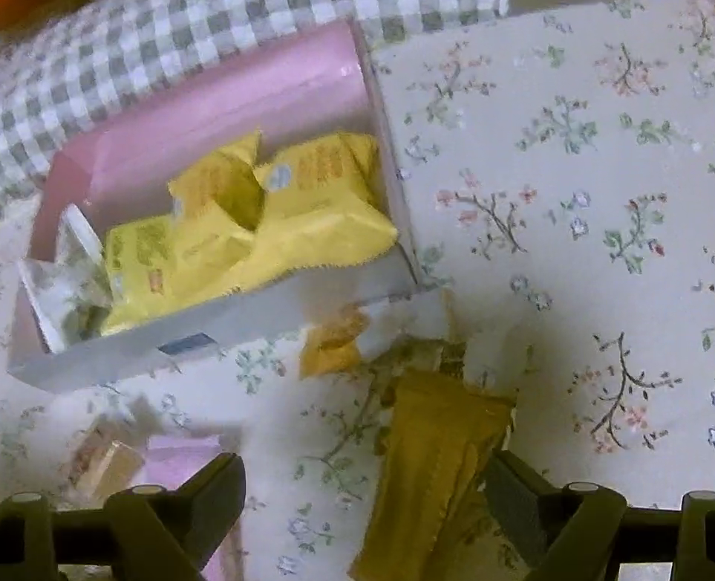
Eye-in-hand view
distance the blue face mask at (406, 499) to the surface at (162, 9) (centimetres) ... No blue face mask in this image
the pink-lined box at (235, 104) camera range (centimetres) ... 39
floral tablecloth in frame ... Yes
depth at the small orange pack at (332, 343) (centimetres) ... 24
pixel of the gold pack ... (429, 483)
